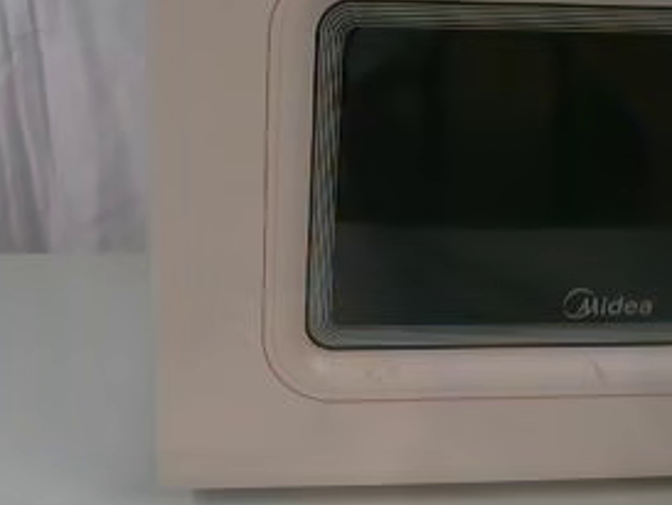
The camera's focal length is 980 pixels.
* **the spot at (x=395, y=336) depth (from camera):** 0.35 metres
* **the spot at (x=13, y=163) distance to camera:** 0.67 metres
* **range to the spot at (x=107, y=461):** 0.42 metres
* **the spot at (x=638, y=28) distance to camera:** 0.32 metres
